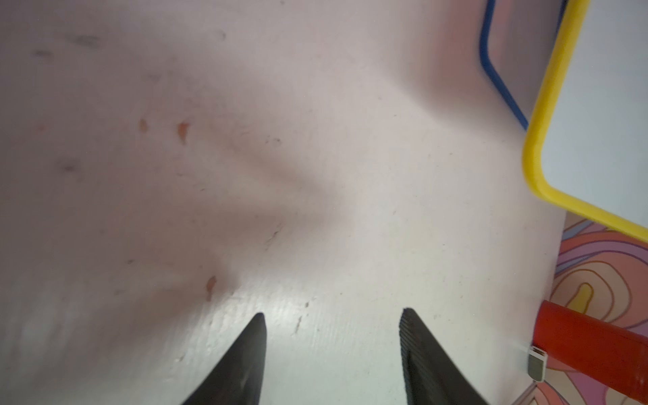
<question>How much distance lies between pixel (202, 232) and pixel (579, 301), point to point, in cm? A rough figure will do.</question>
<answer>About 84 cm apart.</answer>
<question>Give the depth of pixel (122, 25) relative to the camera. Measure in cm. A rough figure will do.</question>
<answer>I'd say 8 cm.</answer>
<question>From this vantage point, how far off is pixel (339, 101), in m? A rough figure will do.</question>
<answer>Pixel (339, 101) sits about 0.13 m away.</answer>
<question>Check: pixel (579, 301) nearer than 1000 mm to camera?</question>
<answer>yes</answer>
